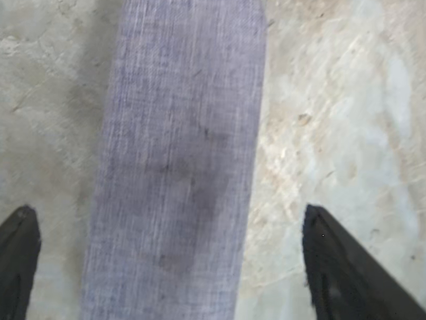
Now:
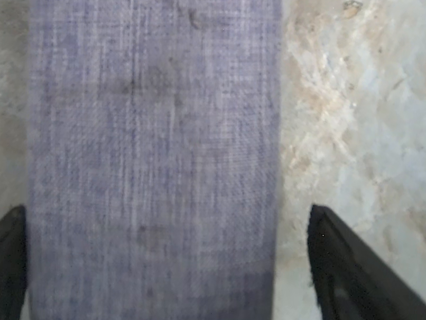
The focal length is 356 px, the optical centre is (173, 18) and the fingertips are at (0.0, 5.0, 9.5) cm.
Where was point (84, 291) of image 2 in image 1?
[121, 293]
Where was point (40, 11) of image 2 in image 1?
[113, 113]
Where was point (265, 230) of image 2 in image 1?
[234, 265]
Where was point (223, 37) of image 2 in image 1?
[223, 146]
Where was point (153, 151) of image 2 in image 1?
[174, 210]
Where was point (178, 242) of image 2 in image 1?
[183, 268]
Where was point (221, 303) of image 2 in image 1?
[204, 308]
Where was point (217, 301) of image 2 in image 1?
[202, 306]
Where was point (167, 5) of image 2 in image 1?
[192, 123]
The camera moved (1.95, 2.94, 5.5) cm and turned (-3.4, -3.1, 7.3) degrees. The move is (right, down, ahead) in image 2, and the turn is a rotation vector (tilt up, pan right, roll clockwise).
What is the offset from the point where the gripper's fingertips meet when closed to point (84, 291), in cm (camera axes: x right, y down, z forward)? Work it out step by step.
Same point in image 1: (121, 293)
Lens distortion: small
Without the rotation = (121, 293) rotated by (3.4, 3.1, -7.3) degrees = (175, 263)
Disparity in x = 175 - 84 = 91 px
Pixels from centre = 175 - 173 = 2 px
Depth = (focal length · move right - pixels from centre · move ahead) / disparity = (356 · 1.95 - 2 · 5.5) / 91 = (694.2 - 11) / 91 = 683.2 / 91 = 7.5 cm
Right of the camera ≈ -1.9 cm
Down from the camera ≈ 5.4 cm
Offset = (right, down, depth) - fingertips = (-1.9, 5.4, 7.5) - (0.0, 5.0, 9.5) = (-1.9, 0.4, -2.0) cm
Between the fingers? yes
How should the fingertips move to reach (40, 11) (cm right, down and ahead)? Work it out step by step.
Same point in image 1: (113, 113)
Lens distortion: small
Without the rotation = (113, 113) rotated by (3.4, 3.1, -7.3) degrees = (144, 96)
Disparity in x = 144 - 40 = 104 px
Pixels from centre = 144 - 173 = -29 px
Depth = (focal length · move right - pixels from centre · move ahead) / disparity = (356 · 1.95 - (-29) · 5.5) / 104 = (694.2 - (-159.5)) / 104 = 853.7 / 104 = 8.2 cm
Right of the camera = (x - centre x) · depth / focal length = (40 - 173) · 8.2 / 356 = -3.1 cm
Down from the camera = (y - centre y) · depth / focal length = (11 - 18) · 8.2 / 356 = -0.2 cm
Offset = (right, down, depth) - fingertips = (-3.1, -0.2, 8.2) - (0.0, 5.0, 9.5) = (-3.1, -5.2, -1.3) cm
Between the fingers? no
